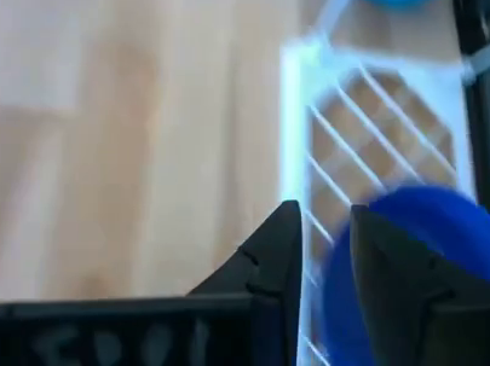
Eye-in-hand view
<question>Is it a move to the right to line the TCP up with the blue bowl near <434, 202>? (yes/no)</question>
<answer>Yes.</answer>
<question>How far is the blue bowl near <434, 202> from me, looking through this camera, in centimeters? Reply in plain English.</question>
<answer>19.5cm.</answer>
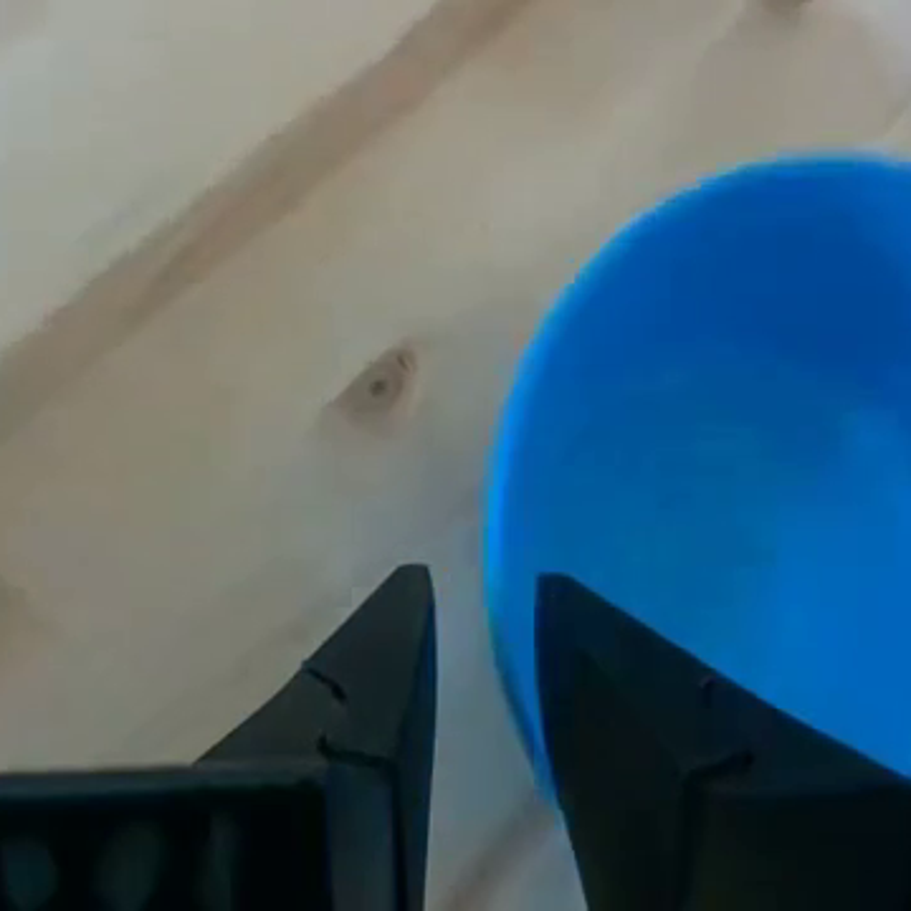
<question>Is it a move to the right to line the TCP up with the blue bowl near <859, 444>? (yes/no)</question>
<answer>Yes.</answer>
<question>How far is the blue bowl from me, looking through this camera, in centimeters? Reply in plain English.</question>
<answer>15.9cm.</answer>
